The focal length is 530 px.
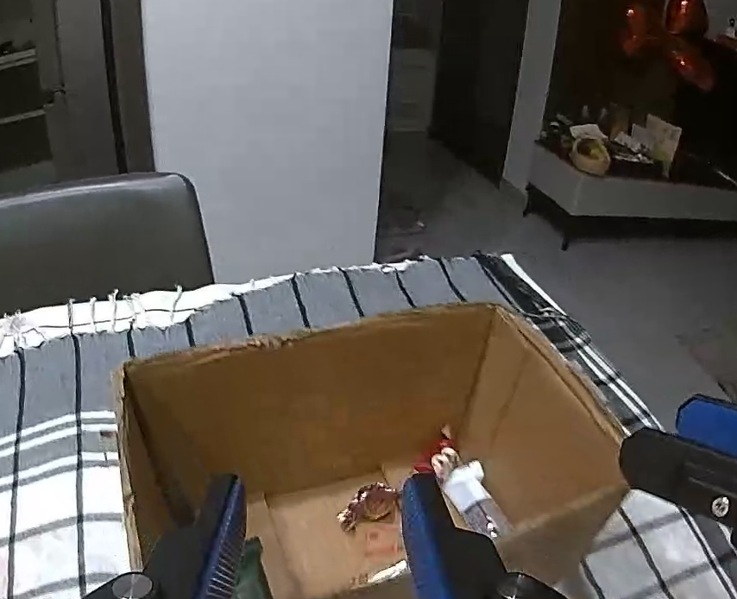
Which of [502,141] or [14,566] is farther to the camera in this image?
[502,141]

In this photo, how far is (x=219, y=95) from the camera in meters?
1.17

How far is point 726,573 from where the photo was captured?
0.32 meters

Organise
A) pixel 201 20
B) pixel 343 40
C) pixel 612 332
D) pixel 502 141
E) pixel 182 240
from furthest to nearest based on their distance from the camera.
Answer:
pixel 502 141, pixel 612 332, pixel 343 40, pixel 201 20, pixel 182 240

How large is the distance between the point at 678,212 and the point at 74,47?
8.831 ft

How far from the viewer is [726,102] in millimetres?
2361

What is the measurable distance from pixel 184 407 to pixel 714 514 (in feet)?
0.84

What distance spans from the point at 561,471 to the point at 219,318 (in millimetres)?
374

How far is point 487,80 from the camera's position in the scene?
109.78 inches

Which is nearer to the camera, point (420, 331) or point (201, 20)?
point (420, 331)

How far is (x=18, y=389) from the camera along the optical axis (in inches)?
16.65

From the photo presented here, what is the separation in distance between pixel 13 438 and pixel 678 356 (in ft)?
6.67

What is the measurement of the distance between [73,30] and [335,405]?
1303mm

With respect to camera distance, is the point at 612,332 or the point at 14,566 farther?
the point at 612,332

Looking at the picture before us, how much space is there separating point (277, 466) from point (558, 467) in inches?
7.13

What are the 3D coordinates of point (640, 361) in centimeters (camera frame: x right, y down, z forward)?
(97.8, 19.7, 171.3)

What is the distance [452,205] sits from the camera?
2.59 m

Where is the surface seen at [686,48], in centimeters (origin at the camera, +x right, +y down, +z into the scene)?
(153.2, -122.9, 200.4)

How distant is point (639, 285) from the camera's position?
2156 millimetres

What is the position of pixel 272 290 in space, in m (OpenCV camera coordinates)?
(-0.106, -0.011, 0.583)

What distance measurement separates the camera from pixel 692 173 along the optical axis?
2420mm

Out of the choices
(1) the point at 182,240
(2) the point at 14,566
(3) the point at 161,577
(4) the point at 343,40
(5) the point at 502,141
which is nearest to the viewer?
(3) the point at 161,577

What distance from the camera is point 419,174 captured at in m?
2.91
